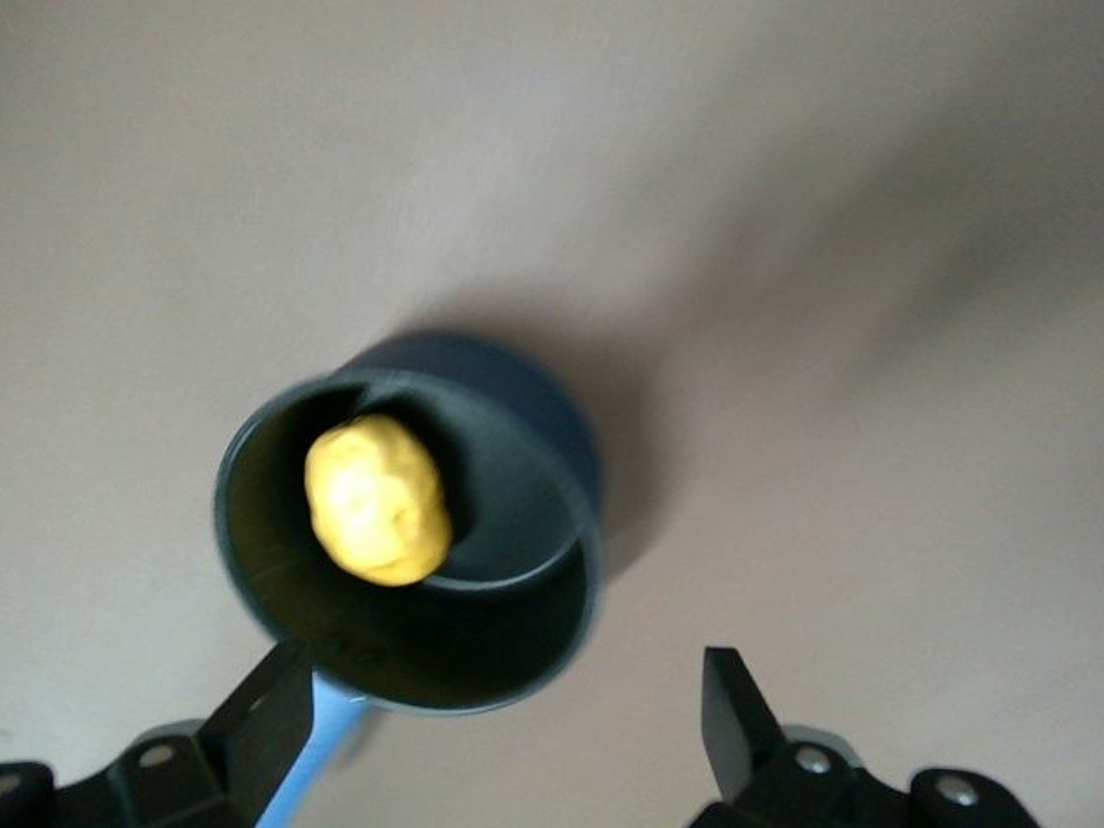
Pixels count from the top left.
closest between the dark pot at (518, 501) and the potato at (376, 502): The potato
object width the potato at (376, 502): 6 cm
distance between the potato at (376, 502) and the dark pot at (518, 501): 8 cm
